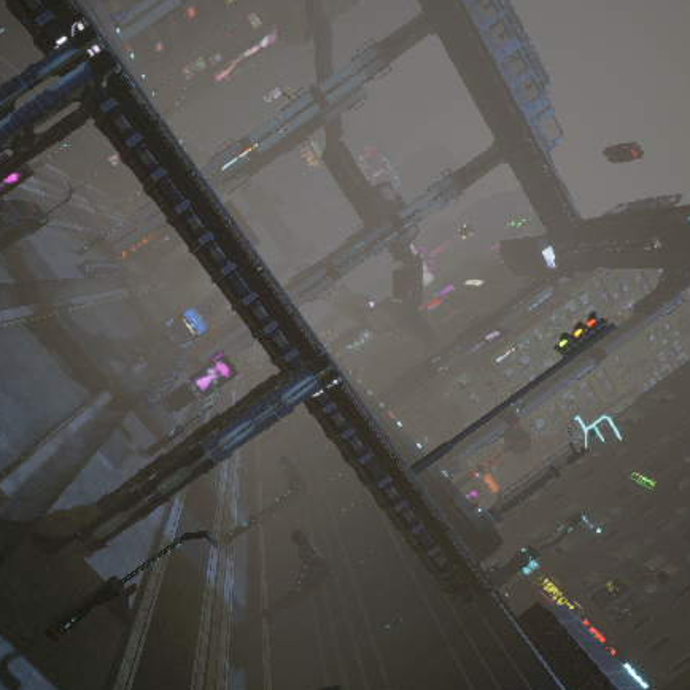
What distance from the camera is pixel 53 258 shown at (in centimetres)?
3736

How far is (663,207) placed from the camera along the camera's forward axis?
44.6 metres

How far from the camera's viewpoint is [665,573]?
29.9 metres

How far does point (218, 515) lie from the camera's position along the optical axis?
34.0 m

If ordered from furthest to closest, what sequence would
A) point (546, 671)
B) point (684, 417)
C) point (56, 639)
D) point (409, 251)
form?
1. point (409, 251)
2. point (684, 417)
3. point (546, 671)
4. point (56, 639)

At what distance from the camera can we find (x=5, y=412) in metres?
22.2

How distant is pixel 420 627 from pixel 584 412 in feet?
208

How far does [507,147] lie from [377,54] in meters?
16.7

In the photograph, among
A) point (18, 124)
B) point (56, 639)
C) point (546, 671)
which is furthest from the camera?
point (546, 671)

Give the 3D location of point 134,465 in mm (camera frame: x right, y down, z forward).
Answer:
(-11713, 6672, 27603)

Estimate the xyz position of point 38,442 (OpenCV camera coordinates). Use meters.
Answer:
(-14.22, 4.55, 22.95)

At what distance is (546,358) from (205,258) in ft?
218

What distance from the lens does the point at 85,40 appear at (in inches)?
661

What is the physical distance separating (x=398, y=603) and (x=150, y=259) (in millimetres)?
58622

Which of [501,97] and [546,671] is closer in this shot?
[546,671]

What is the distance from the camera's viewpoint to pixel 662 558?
3074cm

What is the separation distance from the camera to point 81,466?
23111mm

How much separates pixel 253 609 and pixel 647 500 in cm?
2676

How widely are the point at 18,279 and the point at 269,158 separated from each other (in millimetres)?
40411

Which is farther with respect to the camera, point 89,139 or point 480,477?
point 480,477

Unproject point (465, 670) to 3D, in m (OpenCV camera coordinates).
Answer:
(4.80, 13.13, 20.46)

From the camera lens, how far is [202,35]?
261ft

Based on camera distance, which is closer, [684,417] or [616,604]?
[616,604]
